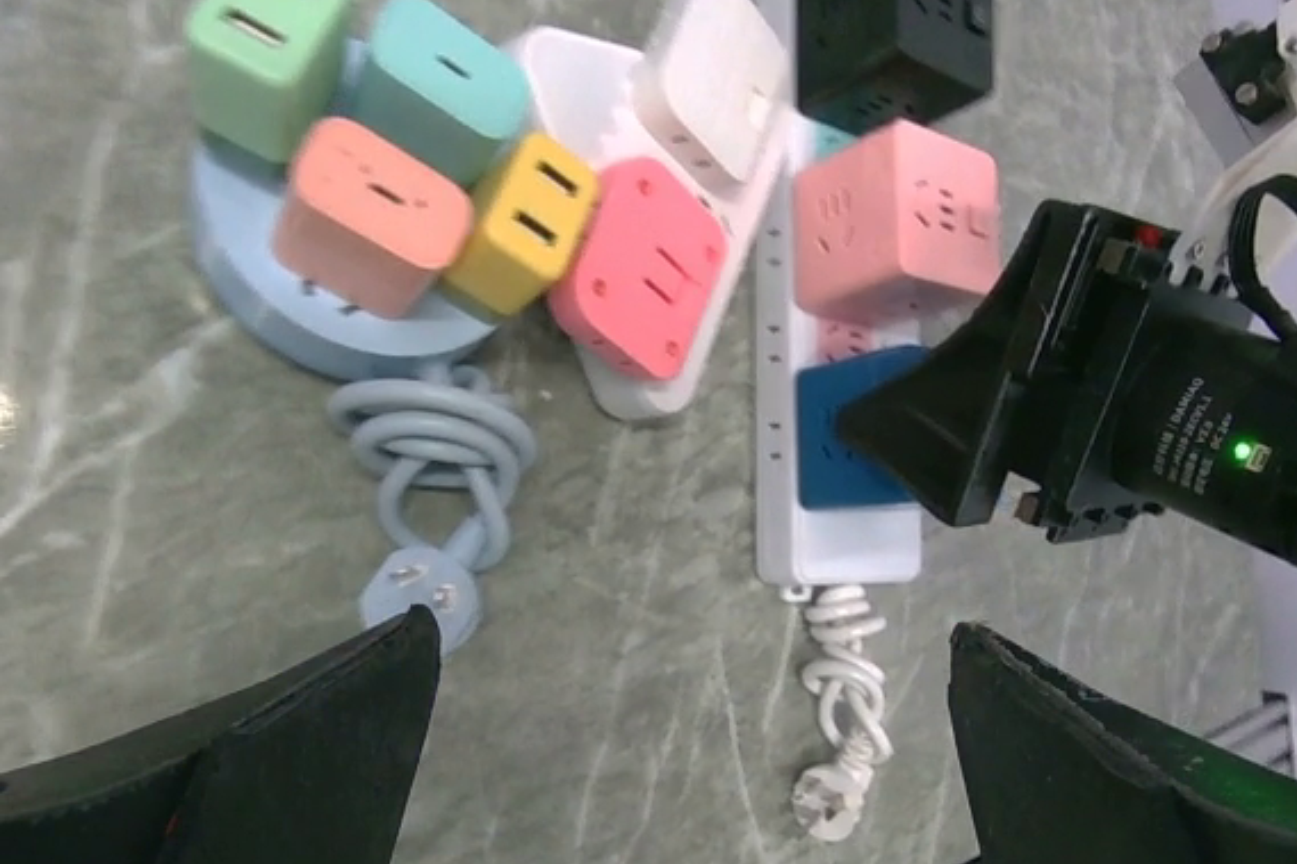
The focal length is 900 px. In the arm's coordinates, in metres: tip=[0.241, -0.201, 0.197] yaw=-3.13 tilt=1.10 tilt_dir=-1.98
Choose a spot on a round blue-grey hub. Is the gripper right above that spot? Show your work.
Round blue-grey hub: pixel (251, 265)
Spot straight below the gripper: (361, 613)
Error right in the image ≈ -0.043 m
Error up in the image ≈ 0.100 m
Image right, in the arm's axes = (cos(yaw), sin(yaw)) = (cos(-3.13), sin(-3.13)) = (-1.000, -0.012)
Image up, in the arm's axes = (-sin(yaw), cos(yaw)) = (0.012, -1.000)
Move = error right · image right + error up · image up = -0.043 · (-1.000, -0.012) + 0.100 · (0.012, -1.000) = (0.044, -0.099) m
Target = tip + move = (0.241, -0.201) + (0.044, -0.099) = (0.285, -0.300) m
Distance to move = √(0.044² + (-0.099)²) = 0.108 m
Lined up (within 0.02 m)? 0.108 ≥ 0.02, so no
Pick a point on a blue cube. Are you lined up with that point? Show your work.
Blue cube: pixel (826, 470)
Spot straight below the gripper: (361, 613)
Error right in the image ≈ 0.168 m
Error up in the image ≈ 0.059 m
Image right, in the arm's axes = (cos(yaw), sin(yaw)) = (cos(-3.13), sin(-3.13)) = (-1.000, -0.012)
Image up, in the arm's axes = (-sin(yaw), cos(yaw)) = (0.012, -1.000)
Move = error right · image right + error up · image up = 0.168 · (-1.000, -0.012) + 0.059 · (0.012, -1.000) = (-0.167, -0.061) m
Target = tip + move = (0.241, -0.201) + (-0.167, -0.061) = (0.074, -0.262) m
Distance to move = √((-0.167)² + (-0.061)²) = 0.178 m
Lined up (within 0.02 m)? 0.178 ≥ 0.02, so no
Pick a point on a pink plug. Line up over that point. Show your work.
Pink plug: pixel (653, 270)
Spot straight below the gripper: (361, 613)
Error right in the image ≈ 0.072 m
Error up in the image ≈ 0.116 m
Image right, in the arm's axes = (cos(yaw), sin(yaw)) = (cos(-3.13), sin(-3.13)) = (-1.000, -0.012)
Image up, in the arm's axes = (-sin(yaw), cos(yaw)) = (0.012, -1.000)
Move = error right · image right + error up · image up = 0.072 · (-1.000, -0.012) + 0.116 · (0.012, -1.000) = (-0.071, -0.117) m
Target = tip + move = (0.241, -0.201) + (-0.071, -0.117) = (0.170, -0.318) m
Distance to move = √((-0.071)² + (-0.117)²) = 0.137 m
Lined up before moving (within 0.02 m)? 0.137 ≥ 0.02, so no
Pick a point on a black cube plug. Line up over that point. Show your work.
Black cube plug: pixel (894, 44)
Spot straight below the gripper: (361, 613)
Error right in the image ≈ 0.159 m
Error up in the image ≈ 0.216 m
Image right, in the arm's axes = (cos(yaw), sin(yaw)) = (cos(-3.13), sin(-3.13)) = (-1.000, -0.012)
Image up, in the arm's axes = (-sin(yaw), cos(yaw)) = (0.012, -1.000)
Move = error right · image right + error up · image up = 0.159 · (-1.000, -0.012) + 0.216 · (0.012, -1.000) = (-0.156, -0.218) m
Target = tip + move = (0.241, -0.201) + (-0.156, -0.218) = (0.085, -0.419) m
Distance to move = √((-0.156)² + (-0.218)²) = 0.268 m
Lined up before moving (within 0.02 m)? 0.268 ≥ 0.02, so no
